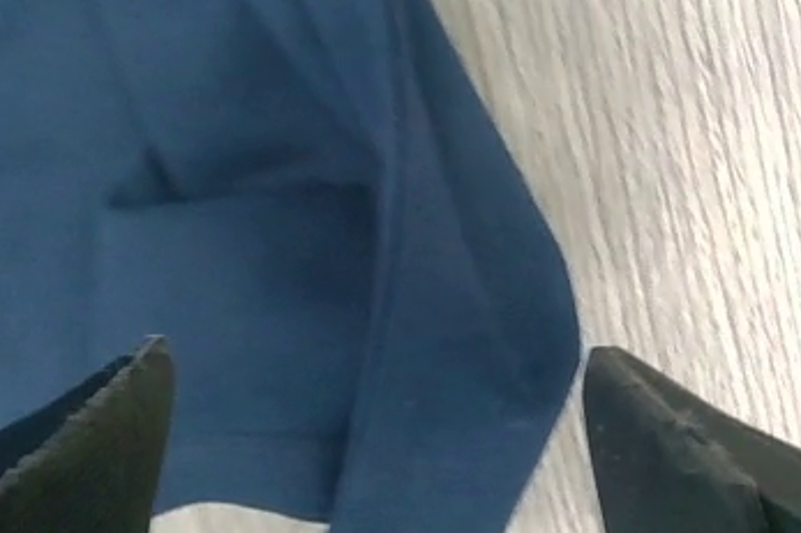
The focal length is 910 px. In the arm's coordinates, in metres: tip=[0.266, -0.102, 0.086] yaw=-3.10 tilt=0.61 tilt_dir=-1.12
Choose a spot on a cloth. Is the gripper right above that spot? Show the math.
Cloth: pixel (63, 63)
Where the gripper would land: (465, 236)
Gap right in the image ~ -0.106 m
Gap up in the image ~ 0.035 m
Image right, in the arm's axes = (cos(yaw), sin(yaw)) = (cos(-3.10), sin(-3.10)) = (-0.999, -0.042)
Image up, in the arm's axes = (-sin(yaw), cos(yaw)) = (0.042, -0.999)
Move = gap right * image right + gap up * image up = -0.106 * (-0.999, -0.042) + 0.035 * (0.042, -0.999) = (0.107, -0.031) m
New position = tip + move = (0.266, -0.102) + (0.107, -0.031) = (0.373, -0.133) m
Distance to move = sqrt(0.107**2 + (-0.031)**2) = 0.111 m
Lined up (within 0.02 m)? 0.111 >= 0.02, so no
